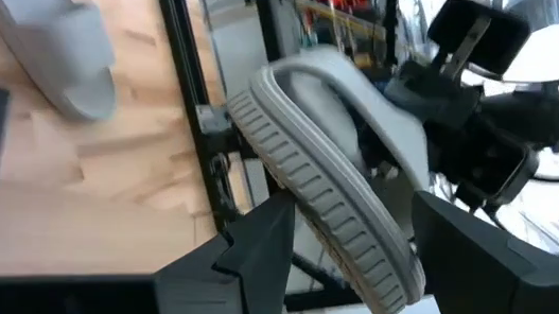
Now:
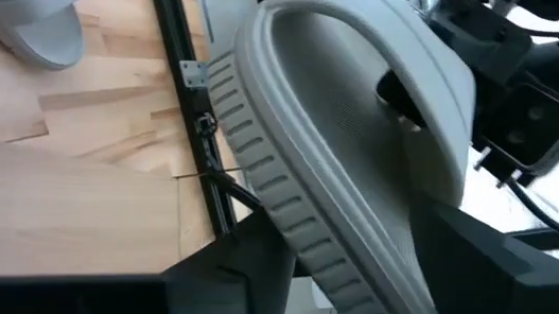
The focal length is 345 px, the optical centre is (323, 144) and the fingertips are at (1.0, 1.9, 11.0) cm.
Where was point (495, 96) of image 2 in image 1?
[455, 140]
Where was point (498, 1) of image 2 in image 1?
[450, 62]
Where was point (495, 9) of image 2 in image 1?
[447, 70]
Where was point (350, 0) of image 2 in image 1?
[330, 69]
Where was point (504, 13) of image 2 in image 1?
[455, 73]
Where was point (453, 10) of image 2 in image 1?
[412, 74]
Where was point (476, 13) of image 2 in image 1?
[429, 76]
